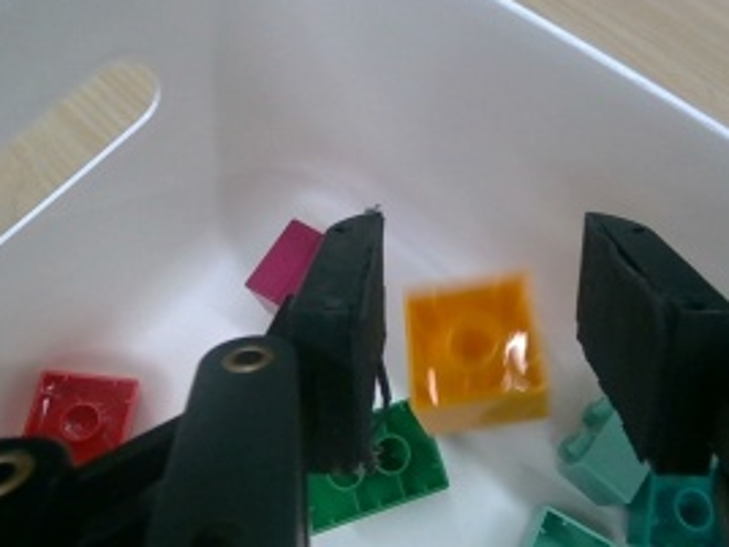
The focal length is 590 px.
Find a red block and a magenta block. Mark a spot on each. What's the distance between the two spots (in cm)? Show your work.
Red block: at (80, 412), depth ≈ 20.7 cm
Magenta block: at (286, 262), depth ≈ 21.8 cm
Gap across the image ≈ 8.8 cm
Depth gap = 21.8 - 20.7 = 1.1 cm
Straight-line distance = √(gap across the image² + depth gap²) = √(8.8² + 1.1²) = 8.9 cm
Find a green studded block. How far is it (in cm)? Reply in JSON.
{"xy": [393, 466], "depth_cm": 20.0}
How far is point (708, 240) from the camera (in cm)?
13.7
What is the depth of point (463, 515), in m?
0.215
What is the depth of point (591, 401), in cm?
22.6
